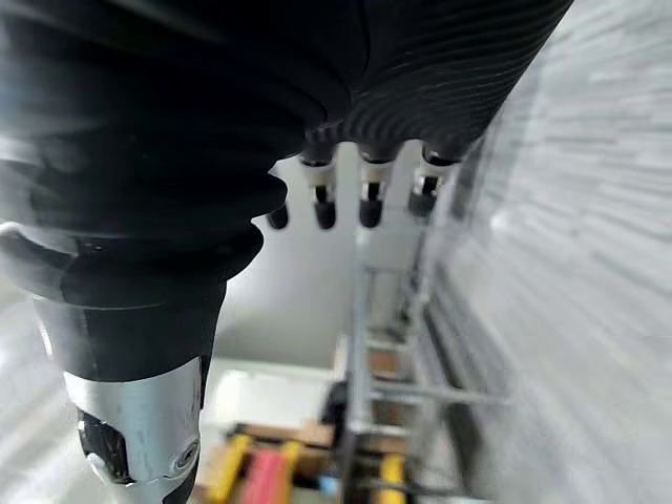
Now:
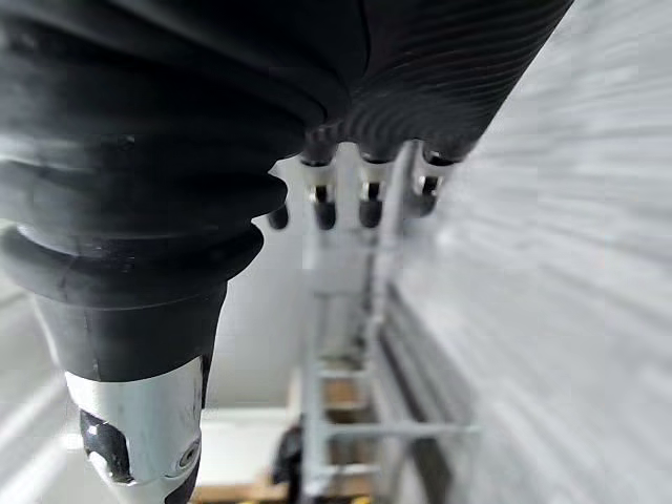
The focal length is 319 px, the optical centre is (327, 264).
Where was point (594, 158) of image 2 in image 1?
[656, 150]
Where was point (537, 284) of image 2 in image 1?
[584, 271]
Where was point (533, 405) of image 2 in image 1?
[566, 384]
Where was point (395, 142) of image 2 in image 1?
on the gripper
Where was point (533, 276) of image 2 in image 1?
[582, 264]
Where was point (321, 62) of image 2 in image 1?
on the gripper
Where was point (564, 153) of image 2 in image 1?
[627, 144]
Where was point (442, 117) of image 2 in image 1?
on the gripper
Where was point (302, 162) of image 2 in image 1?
on the gripper
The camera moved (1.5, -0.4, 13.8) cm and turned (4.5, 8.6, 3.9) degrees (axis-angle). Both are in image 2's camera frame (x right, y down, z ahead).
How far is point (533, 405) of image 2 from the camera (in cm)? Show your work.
Same point in image 1: (566, 384)
Lens distortion: small
Without the rotation = (566, 384) rotated by (-4.5, -8.6, -3.9) degrees = (512, 386)
Disparity in x = 512 - 533 = -21 px
Pixels from centre = 512 - 327 = 185 px
Depth = (focal length × move right - pixels from centre × move ahead) / disparity = (319 × 1.5 - 185 × 13.8) / (-21) = (478.5 - 2553) / (-21) = -2074.5 / (-21) = 98.8 cm
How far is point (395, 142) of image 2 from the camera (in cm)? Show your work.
Same point in image 1: it moves with the camera, so can't triangulate
Depth by eye ≈ 10.2 cm
